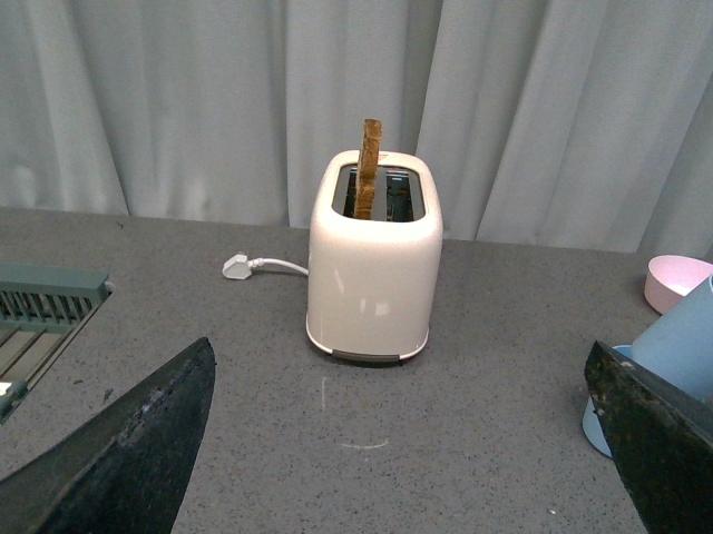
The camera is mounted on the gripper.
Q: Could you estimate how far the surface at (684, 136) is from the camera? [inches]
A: roughly 24.6 inches
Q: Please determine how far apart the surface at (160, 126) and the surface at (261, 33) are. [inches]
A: roughly 8.1 inches
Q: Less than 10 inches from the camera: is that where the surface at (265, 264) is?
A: no
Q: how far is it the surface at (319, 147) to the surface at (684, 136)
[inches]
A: roughly 20.4 inches
